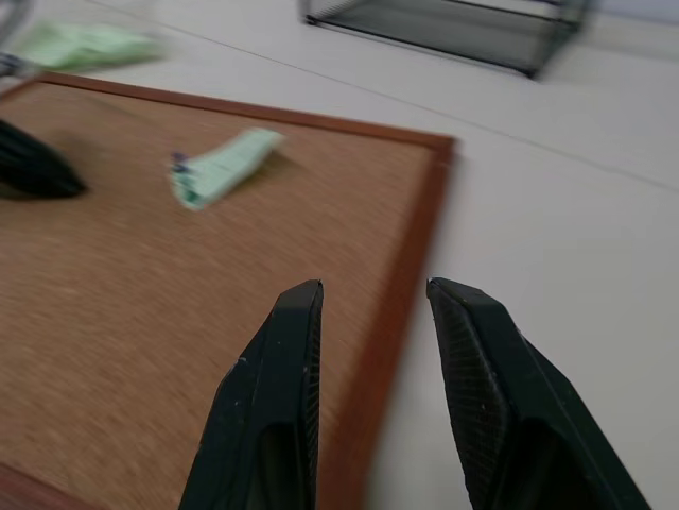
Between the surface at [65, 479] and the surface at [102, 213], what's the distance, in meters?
~0.156 m.
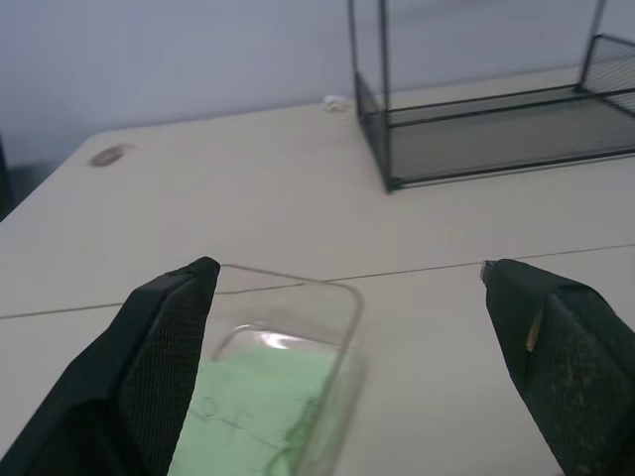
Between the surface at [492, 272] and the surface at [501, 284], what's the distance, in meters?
~0.005 m.
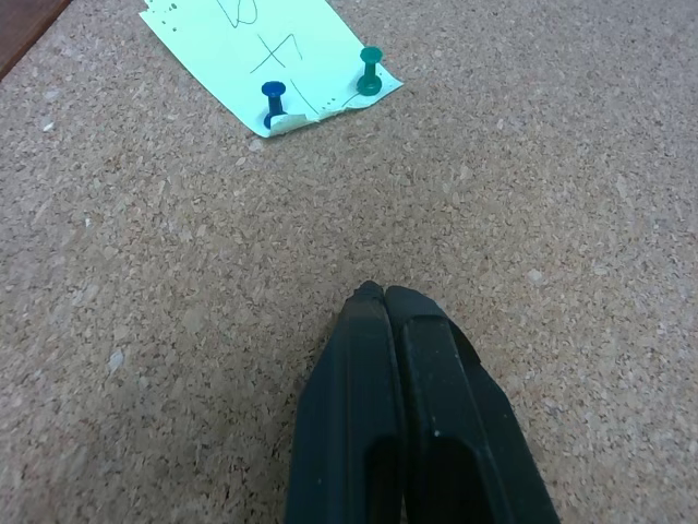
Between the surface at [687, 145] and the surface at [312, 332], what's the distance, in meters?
~0.140 m.
